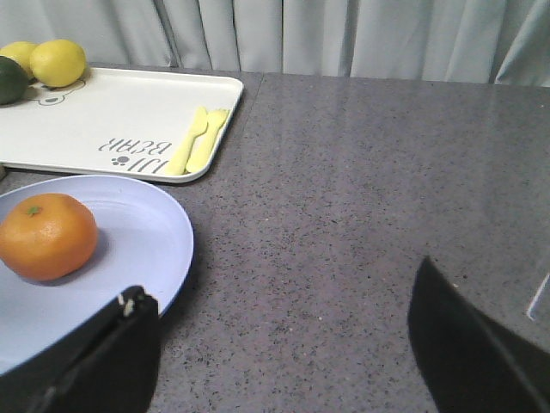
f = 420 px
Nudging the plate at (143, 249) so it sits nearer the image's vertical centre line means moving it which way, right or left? right
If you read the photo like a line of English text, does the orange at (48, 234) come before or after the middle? before
